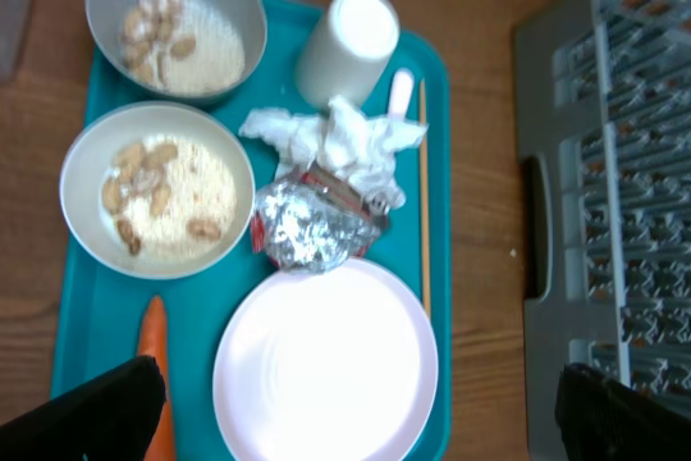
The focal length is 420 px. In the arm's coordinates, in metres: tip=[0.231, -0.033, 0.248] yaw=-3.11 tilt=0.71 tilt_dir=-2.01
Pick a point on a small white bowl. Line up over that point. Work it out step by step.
Small white bowl: pixel (138, 121)
Going straight down, the gripper lands at: (242, 323)
Offset right in the picture ≈ -0.082 m
Offset up in the picture ≈ 0.141 m
Picture right, in the arm's axes = (cos(yaw), sin(yaw)) = (cos(-3.11), sin(-3.11)) = (-1.000, -0.032)
Picture up, in the arm's axes = (-sin(yaw), cos(yaw)) = (0.032, -1.000)
Move = offset right · picture right + offset up · picture up = -0.082 · (-1.000, -0.032) + 0.141 · (0.032, -1.000) = (0.087, -0.138) m
Goal = tip + move = (0.231, -0.033) + (0.087, -0.138) = (0.318, -0.171) m
Distance to move = √(0.087² + (-0.138)²) = 0.163 m
Lined up before moving (within 0.02 m)? 0.163 ≥ 0.02, so no
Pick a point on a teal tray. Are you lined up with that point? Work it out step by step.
Teal tray: pixel (105, 296)
Going straight down, the gripper lands at: (242, 323)
Offset right in the picture ≈ -0.095 m
Offset up in the picture ≈ 0.018 m
Picture right, in the arm's axes = (cos(yaw), sin(yaw)) = (cos(-3.11), sin(-3.11)) = (-1.000, -0.032)
Picture up, in the arm's axes = (-sin(yaw), cos(yaw)) = (0.032, -1.000)
Move = offset right · picture right + offset up · picture up = -0.095 · (-1.000, -0.032) + 0.018 · (0.032, -1.000) = (0.096, -0.015) m
Goal = tip + move = (0.231, -0.033) + (0.096, -0.015) = (0.327, -0.048) m
Distance to move = √(0.096² + (-0.015)²) = 0.097 m
Lined up (within 0.02 m)? 0.097 ≥ 0.02, so no
